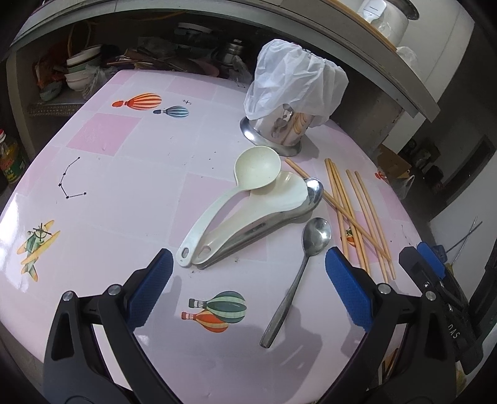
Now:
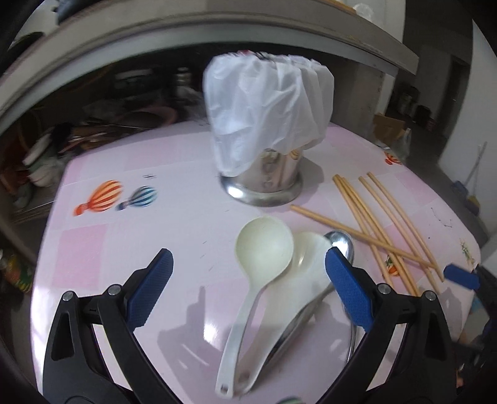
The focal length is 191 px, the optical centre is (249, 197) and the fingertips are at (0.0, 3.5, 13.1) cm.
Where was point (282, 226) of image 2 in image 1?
[277, 155]
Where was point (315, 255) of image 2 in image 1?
[293, 188]
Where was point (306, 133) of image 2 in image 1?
[314, 106]
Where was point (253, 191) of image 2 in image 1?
[263, 137]
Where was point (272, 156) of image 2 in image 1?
[286, 115]
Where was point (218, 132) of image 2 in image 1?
[257, 84]
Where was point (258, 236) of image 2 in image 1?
[256, 158]
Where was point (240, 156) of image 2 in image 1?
[265, 104]
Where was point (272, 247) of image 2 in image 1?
[264, 167]
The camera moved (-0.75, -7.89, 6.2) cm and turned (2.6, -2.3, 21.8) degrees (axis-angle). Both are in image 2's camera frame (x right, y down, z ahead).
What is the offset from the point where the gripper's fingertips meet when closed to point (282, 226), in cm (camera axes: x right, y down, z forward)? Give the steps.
In image 1: (277, 155)
Lens distortion: small
Without the rotation = (277, 155) rotated by (-2.6, 2.3, -21.8) degrees = (268, 155)
Disparity in y = 155 - 226 = -71 px
Pixels from centre = 155 - 197 = -42 px
Depth = (focal length * move down - pixels from centre * move ahead) / disparity = (191 * (-7.89) - (-42) * 6.2) / (-71) = (-1506.99 - (-260.4)) / (-71) = -1246.59 / (-71) = 17.6 cm
Right of the camera = (x - centre x) * depth / focal length = (282 - 249) * 17.6 / 191 = 3.0 cm
Down from the camera = (y - centre y) * depth / focal length = (226 - 197) * 17.6 / 191 = 2.7 cm
Offset = (right, down, depth) - fingertips = (3.0, 2.7, 17.6) - (0.0, 3.5, 13.1) = (3.0, -0.8, 4.5) cm
Between the fingers? no
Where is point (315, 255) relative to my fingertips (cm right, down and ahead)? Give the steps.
In image 1: (293, 188)
Lens distortion: small
Without the rotation = (293, 188) rotated by (-2.6, 2.3, -21.8) degrees = (296, 179)
Disparity in y = 179 - 255 = -76 px
Pixels from centre = 179 - 197 = -18 px
Depth = (focal length * move down - pixels from centre * move ahead) / disparity = (191 * (-7.89) - (-18) * 6.2) / (-76) = (-1506.99 - (-111.6)) / (-76) = -1395.39 / (-76) = 18.4 cm
Right of the camera ≈ 6.8 cm
Down from the camera ≈ 6.0 cm
Offset = (right, down, depth) - fingertips = (6.8, 6.0, 18.4) - (0.0, 3.5, 13.1) = (6.8, 2.5, 5.3) cm
Between the fingers? no
